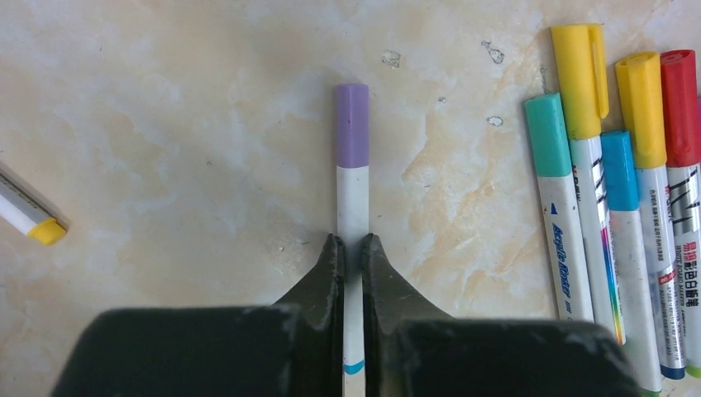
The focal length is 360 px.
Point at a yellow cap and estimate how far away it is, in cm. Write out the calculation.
Pixel: (638, 78)
Edge pixels: (637, 53), (644, 168)
Span in pixels = √((644 - 637)² + (168 - 53)²) = 115 px
True span ≈ 4.2 cm
Depth = focal length · true span / span in pixels = 360 · 4.2 / 115 = 13.1 cm
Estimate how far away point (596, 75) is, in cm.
12.3
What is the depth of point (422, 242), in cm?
15.1
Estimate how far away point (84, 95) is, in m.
0.136
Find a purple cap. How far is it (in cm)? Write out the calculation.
Pixel: (351, 93)
Edge pixels: (351, 83), (352, 167)
Span in pixels = √((352 - 351)² + (167 - 83)²) = 84 px
True span ≈ 2.9 cm
Depth = focal length · true span / span in pixels = 360 · 2.9 / 84 = 12.4 cm
